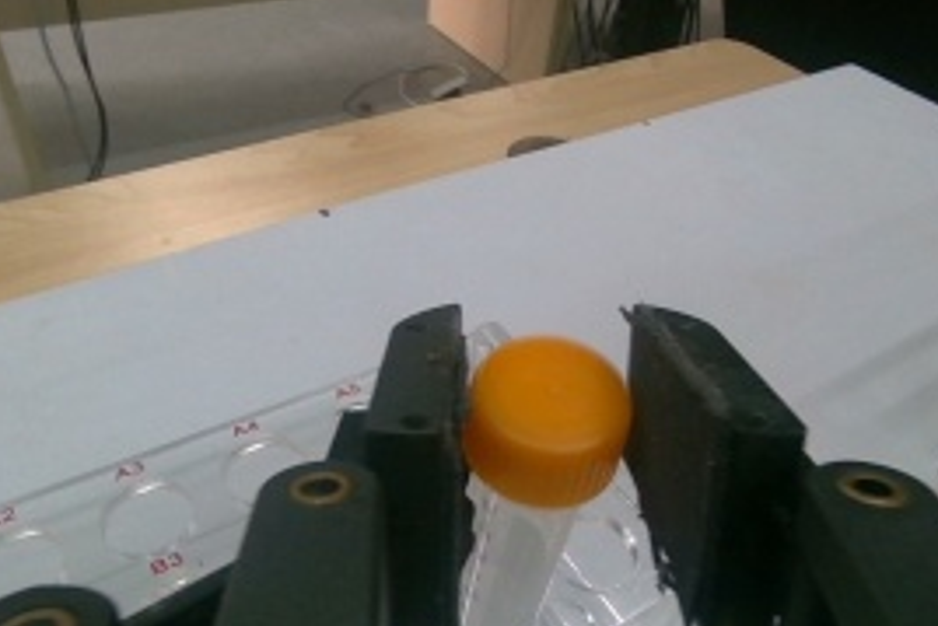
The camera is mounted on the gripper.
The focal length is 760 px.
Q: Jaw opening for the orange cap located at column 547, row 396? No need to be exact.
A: around 2 cm
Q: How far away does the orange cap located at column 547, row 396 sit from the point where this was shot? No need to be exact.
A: around 9 cm
